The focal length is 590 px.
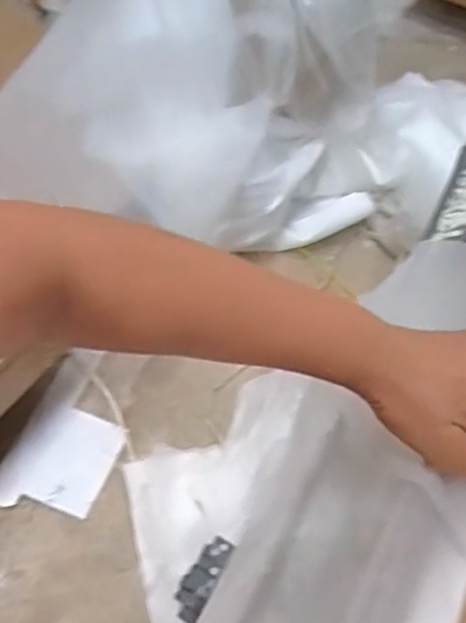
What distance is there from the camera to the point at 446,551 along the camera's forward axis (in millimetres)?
378

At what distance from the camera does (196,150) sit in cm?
153.1

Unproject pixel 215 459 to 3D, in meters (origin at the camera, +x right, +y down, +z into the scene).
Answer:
(-0.034, 0.301, 1.289)

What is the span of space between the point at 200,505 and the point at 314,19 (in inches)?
47.67

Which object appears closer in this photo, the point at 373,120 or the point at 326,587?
the point at 326,587

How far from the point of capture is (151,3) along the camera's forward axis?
1.382 meters

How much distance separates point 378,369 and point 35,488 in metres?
1.160

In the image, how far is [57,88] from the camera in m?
1.589

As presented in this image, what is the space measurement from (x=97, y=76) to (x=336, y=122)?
27.30 inches

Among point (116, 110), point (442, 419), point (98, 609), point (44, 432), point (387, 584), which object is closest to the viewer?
point (442, 419)

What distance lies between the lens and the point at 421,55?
77.51 inches

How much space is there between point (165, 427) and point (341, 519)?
1.009m

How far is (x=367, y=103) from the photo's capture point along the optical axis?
5.438 ft

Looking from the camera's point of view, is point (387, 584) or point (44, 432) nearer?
point (387, 584)

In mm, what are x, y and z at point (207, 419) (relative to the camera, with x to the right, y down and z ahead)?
(-57, 242, 1428)

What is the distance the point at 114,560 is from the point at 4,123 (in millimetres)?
1150

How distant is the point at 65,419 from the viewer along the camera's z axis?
1.422 m

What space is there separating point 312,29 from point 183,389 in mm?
1004

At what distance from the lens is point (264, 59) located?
4.792ft

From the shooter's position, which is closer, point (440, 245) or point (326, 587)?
point (326, 587)

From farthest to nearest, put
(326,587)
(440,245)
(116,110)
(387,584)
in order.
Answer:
(116,110)
(440,245)
(326,587)
(387,584)

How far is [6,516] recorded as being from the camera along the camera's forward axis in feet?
4.327

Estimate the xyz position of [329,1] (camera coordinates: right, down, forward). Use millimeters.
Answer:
(255, -818, 1456)
